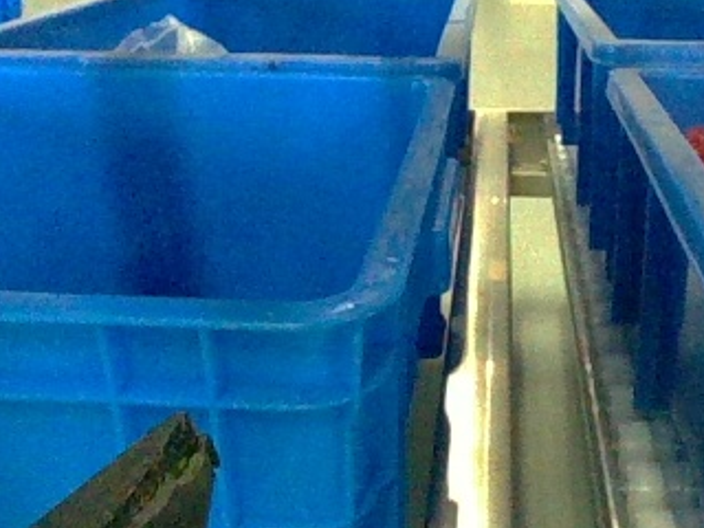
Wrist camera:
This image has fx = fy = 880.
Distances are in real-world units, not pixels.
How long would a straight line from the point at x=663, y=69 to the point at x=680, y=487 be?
approx. 27.8 centimeters
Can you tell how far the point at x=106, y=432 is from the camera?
approx. 26.3 centimeters
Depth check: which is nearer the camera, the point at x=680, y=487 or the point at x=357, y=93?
the point at x=680, y=487
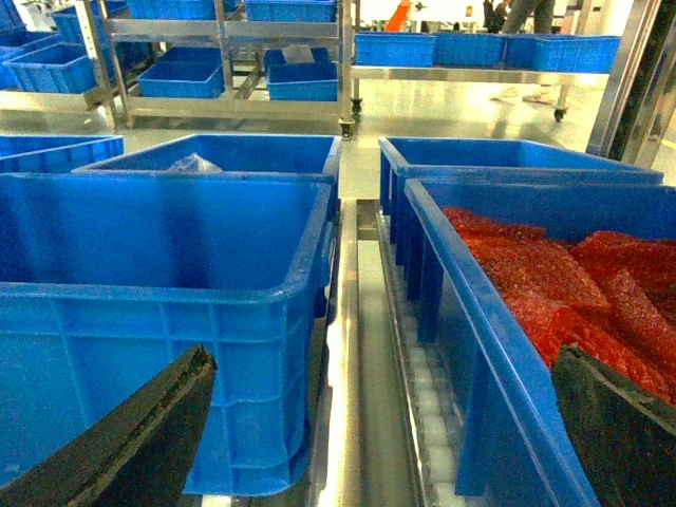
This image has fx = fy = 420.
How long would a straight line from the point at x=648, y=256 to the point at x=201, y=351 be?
approx. 51.5 centimeters
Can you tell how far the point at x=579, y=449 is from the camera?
approx. 9.1 centimeters
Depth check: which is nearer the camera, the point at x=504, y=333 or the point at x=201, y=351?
the point at x=201, y=351
